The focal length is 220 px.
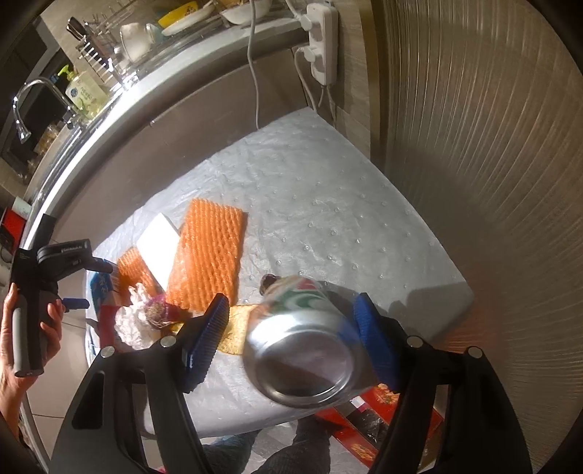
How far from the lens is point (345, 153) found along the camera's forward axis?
0.29m

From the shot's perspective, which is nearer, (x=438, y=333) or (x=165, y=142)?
(x=438, y=333)

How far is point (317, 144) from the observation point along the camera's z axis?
0.31 metres

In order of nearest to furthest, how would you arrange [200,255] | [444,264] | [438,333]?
[438,333] < [444,264] < [200,255]

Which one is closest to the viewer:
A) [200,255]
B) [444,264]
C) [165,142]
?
[444,264]

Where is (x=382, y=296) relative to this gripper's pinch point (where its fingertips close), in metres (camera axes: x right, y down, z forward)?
(0.088, 0.019, 0.071)

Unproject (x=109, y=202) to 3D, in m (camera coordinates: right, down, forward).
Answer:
(-0.428, -0.088, 0.396)

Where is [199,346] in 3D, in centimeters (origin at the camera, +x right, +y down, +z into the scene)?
(-3.6, 4.2, 7.6)

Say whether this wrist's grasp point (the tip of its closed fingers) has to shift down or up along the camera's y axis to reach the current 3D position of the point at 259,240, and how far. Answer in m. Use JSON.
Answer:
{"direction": "up", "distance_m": 0.036}

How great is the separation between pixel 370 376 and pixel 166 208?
0.37 m

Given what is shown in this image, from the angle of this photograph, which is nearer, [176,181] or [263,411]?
[263,411]

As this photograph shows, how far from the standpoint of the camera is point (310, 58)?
0.966ft

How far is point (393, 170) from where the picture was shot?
0.982 feet

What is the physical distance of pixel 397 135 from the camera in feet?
0.80

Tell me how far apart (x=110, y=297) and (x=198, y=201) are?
197mm

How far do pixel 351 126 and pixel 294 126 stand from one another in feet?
0.52

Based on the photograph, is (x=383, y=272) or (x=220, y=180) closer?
(x=383, y=272)

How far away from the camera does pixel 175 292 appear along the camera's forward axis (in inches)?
8.47

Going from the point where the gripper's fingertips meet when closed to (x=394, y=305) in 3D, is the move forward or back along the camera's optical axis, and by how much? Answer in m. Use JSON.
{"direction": "forward", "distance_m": 0.065}

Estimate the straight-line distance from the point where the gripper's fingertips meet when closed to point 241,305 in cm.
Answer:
11.8

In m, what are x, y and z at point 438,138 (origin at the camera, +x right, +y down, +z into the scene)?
(0.158, -0.108, 0.184)

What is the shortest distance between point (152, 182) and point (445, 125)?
1.764 feet

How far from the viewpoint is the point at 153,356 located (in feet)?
0.21

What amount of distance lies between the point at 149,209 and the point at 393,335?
416mm

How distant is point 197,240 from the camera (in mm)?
241

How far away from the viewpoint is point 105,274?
244 millimetres

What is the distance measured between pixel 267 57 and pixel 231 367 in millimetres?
485
